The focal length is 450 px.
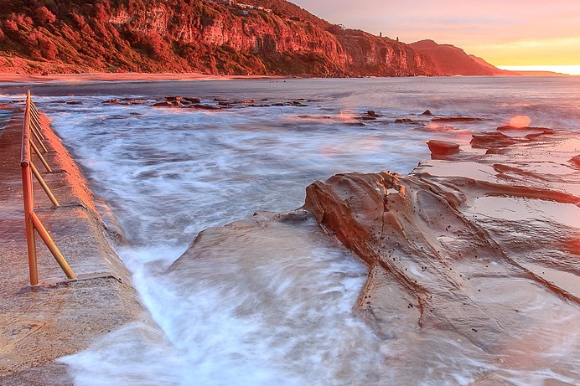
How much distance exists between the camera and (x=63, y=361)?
8.96 feet

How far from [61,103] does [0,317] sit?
3164cm

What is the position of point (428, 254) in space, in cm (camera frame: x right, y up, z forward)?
(143, -62, 458)

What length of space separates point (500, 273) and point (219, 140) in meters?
12.8

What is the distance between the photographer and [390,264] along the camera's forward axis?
4427 mm

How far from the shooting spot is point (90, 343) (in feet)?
9.66

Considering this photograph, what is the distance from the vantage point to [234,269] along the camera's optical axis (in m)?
4.71

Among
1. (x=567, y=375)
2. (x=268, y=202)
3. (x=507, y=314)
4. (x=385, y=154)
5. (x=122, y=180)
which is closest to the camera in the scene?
(x=567, y=375)

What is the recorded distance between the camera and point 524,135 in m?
14.1

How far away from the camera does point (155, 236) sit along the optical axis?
623 cm

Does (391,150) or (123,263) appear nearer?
(123,263)

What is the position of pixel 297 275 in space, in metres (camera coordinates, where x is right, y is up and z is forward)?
(0.09, -0.79, 4.50)

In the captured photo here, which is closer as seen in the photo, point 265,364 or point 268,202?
point 265,364

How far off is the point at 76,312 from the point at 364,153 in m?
10.6

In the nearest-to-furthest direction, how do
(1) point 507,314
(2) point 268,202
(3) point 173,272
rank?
(1) point 507,314 < (3) point 173,272 < (2) point 268,202

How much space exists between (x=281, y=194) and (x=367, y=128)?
464 inches

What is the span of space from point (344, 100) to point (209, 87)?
2758cm

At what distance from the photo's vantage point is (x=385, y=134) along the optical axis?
17.2m

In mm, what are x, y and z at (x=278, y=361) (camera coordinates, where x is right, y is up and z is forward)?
(-69, -1168, 3257)

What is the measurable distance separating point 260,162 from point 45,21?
7412 centimetres

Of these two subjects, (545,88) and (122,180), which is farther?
(545,88)

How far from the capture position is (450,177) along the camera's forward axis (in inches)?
312

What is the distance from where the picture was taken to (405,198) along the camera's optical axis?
215 inches
